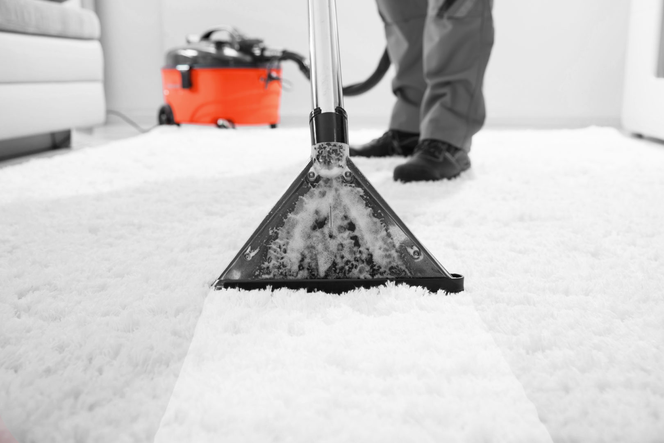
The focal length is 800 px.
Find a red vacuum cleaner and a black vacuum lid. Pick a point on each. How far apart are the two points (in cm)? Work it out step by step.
Red vacuum cleaner: at (232, 80), depth ≈ 279.6 cm
Black vacuum lid: at (220, 50), depth ≈ 276.6 cm
Offset in the image plane ≈ 10.3 cm
Depth offset = 279.6 - 276.6 = 3.0 cm
Distance = √(offset in the image plane² + depth offset²) = √(10.3² + 3.0²) = 10.7 cm
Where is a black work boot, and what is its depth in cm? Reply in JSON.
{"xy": [433, 162], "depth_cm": 177.3}
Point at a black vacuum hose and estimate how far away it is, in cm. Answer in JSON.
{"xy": [349, 87], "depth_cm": 218.1}
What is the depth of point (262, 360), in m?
1.15
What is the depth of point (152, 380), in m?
1.13
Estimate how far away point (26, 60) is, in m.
2.14
